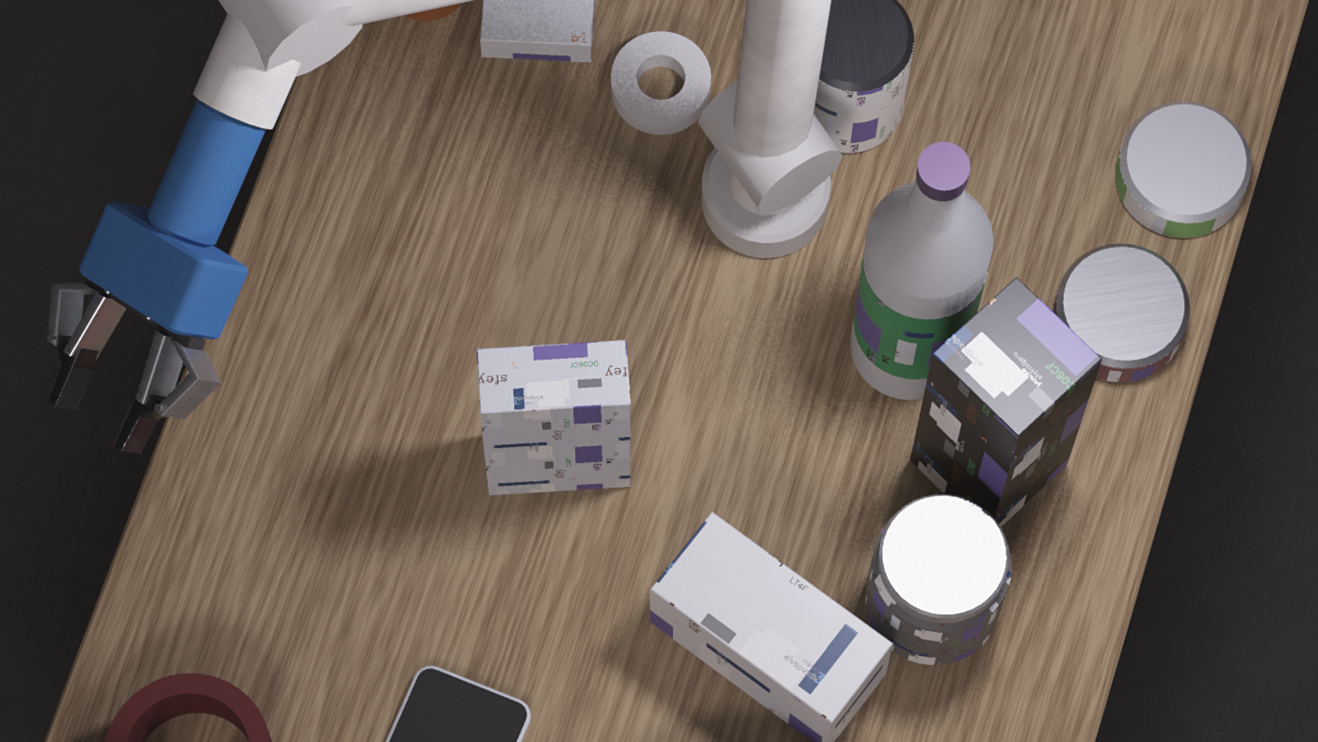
(1) Estimate depth: the box located at x=555, y=416. Give it in m. Return JSON.
Solution: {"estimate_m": 2.39}
(2) Estimate the real-world distance between the box located at x=555, y=416 and the bottle located at x=919, y=273. Give it in m. Return JSON.
Solution: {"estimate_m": 0.23}
(3) Estimate the distance from the camera to the bottle located at x=919, y=273. Give it in m. Return JSON.
Solution: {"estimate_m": 2.37}
